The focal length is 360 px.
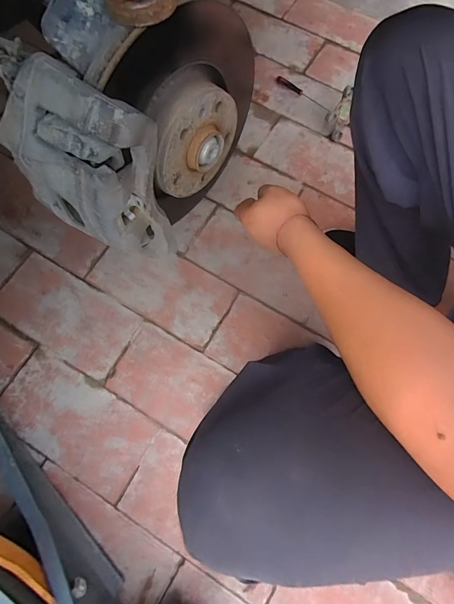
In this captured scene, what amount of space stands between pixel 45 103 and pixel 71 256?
50.7 cm

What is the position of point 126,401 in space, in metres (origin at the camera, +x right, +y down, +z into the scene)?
(-0.189, 0.184, 0.738)

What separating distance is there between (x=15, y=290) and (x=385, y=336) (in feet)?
2.551

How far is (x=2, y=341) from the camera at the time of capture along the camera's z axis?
77.5 centimetres

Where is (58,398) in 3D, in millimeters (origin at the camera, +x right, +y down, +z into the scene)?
(-322, 177, 751)

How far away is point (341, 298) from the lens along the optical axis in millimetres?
299

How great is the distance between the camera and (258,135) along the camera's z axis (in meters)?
0.859

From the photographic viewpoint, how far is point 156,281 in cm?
77.9

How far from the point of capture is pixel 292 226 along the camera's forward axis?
0.377 metres

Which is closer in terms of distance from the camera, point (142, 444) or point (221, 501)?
point (221, 501)

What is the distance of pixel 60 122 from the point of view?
0.331m

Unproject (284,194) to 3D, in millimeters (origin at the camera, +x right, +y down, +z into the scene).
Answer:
(71, -131, 410)

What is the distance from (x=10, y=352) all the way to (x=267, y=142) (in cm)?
74.0

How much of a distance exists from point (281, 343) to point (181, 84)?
510 millimetres

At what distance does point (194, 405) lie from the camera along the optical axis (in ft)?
2.401

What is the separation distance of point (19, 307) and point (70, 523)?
41.3cm

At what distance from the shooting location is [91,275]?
792mm

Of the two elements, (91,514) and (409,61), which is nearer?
(409,61)

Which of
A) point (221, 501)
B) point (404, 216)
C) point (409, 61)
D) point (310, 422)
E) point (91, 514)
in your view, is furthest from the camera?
point (91, 514)

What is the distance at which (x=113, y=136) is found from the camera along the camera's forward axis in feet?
1.025

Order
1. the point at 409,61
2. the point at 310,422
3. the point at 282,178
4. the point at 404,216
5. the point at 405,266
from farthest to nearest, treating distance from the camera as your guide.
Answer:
the point at 282,178 > the point at 405,266 > the point at 404,216 > the point at 409,61 > the point at 310,422

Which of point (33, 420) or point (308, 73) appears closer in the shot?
point (33, 420)

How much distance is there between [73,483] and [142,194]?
0.574 metres
